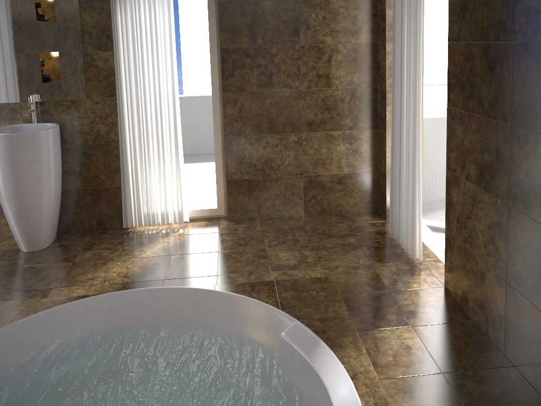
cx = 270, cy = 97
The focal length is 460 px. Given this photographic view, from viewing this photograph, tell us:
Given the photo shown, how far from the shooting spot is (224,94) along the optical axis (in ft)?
11.9

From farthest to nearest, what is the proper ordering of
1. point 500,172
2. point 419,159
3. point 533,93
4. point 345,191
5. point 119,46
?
point 345,191 > point 119,46 > point 419,159 > point 500,172 > point 533,93

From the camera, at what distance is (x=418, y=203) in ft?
9.58

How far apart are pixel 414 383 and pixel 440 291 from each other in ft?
2.59

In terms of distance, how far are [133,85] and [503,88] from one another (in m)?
2.57

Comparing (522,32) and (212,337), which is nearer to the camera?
(522,32)

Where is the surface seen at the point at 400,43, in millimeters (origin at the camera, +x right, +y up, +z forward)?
(881, 367, 3088)

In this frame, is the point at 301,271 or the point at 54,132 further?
the point at 54,132

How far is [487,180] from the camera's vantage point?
2.18 m

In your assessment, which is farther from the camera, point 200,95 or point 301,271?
point 200,95

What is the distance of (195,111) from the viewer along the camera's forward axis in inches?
245

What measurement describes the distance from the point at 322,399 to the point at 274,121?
222 centimetres

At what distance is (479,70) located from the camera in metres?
2.21

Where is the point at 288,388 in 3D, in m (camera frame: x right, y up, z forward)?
(0.07, -1.17, 1.84)

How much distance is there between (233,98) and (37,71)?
4.92ft

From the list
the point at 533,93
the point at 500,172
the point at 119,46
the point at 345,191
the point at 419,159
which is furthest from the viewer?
the point at 345,191

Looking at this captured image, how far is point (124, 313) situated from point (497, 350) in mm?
1810

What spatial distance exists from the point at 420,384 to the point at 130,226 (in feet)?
8.00

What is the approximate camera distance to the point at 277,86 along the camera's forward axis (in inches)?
145

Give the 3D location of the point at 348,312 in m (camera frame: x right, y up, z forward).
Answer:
(0.39, -1.06, 2.26)

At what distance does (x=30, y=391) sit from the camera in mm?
1851

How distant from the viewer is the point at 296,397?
1.79 meters

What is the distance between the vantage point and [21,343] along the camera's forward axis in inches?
82.1
